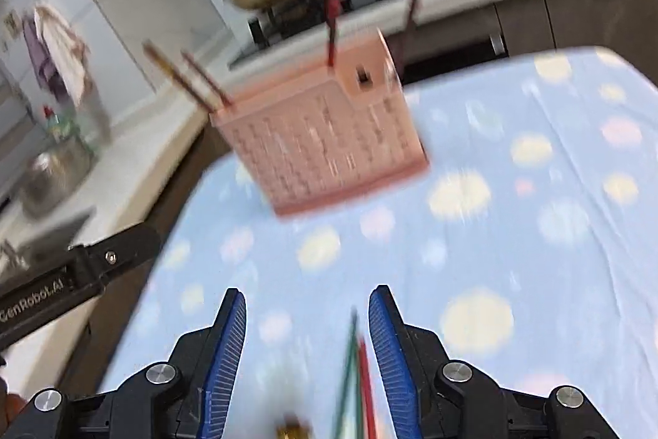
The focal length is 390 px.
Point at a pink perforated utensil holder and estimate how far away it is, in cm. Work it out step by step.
Pixel: (319, 134)
Opposite edges: (241, 159), (403, 97)
Size in pixels = √((403 − 241)² + (159 − 97)²) = 173 px
Physical size ≈ 17.7 cm
Depth = focal length × physical size / size in pixels = 390 × 17.7 / 173 = 39.9 cm
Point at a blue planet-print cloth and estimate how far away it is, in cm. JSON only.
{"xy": [577, 238], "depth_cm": 25.1}
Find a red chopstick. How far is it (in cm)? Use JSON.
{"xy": [368, 397], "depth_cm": 24.7}
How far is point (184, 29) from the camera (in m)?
1.087
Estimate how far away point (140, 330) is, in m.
0.414
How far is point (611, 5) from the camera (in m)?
0.572
